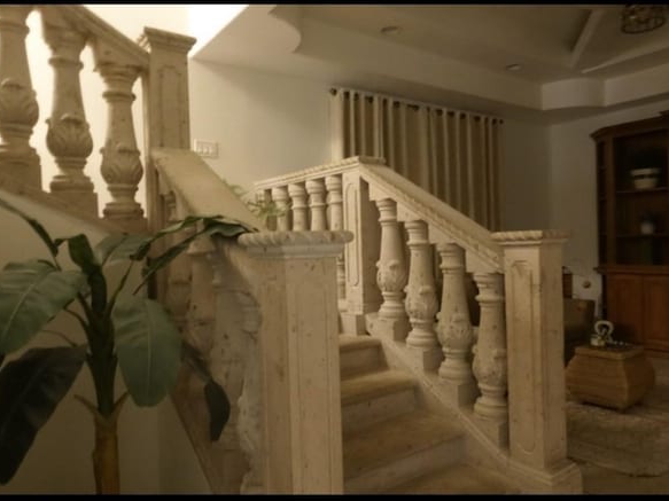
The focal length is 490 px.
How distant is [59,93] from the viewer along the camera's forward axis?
1682mm

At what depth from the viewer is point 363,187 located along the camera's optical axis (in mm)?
2397

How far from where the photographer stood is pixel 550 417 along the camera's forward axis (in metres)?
1.75

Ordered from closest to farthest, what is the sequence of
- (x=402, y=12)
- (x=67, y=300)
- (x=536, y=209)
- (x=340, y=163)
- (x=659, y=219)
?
(x=67, y=300)
(x=340, y=163)
(x=402, y=12)
(x=659, y=219)
(x=536, y=209)

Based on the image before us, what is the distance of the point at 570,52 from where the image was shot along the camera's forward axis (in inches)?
164

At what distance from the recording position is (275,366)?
3.97 feet

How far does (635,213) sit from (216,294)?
191 inches

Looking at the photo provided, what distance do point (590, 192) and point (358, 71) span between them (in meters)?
3.12

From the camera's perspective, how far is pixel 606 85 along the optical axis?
4.70 metres

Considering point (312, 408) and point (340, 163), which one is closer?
point (312, 408)

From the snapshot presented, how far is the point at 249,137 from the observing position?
3551 mm

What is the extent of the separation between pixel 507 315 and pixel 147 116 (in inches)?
61.3

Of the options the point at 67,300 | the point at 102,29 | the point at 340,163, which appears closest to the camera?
the point at 67,300

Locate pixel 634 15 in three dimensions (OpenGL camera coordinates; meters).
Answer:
(1.97, 1.55, -3.17)

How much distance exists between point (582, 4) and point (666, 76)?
9.82ft

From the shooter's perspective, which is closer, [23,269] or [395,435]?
[23,269]

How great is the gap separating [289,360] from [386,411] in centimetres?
105

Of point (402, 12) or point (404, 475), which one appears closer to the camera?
point (404, 475)

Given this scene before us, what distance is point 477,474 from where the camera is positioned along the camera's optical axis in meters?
1.87

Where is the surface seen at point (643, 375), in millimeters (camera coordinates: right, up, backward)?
(1927, -781, -3004)

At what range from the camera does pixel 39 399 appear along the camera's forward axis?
1226 mm

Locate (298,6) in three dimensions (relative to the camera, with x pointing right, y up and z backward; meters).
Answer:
(-0.21, 1.44, -2.85)

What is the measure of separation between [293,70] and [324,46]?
0.31 metres
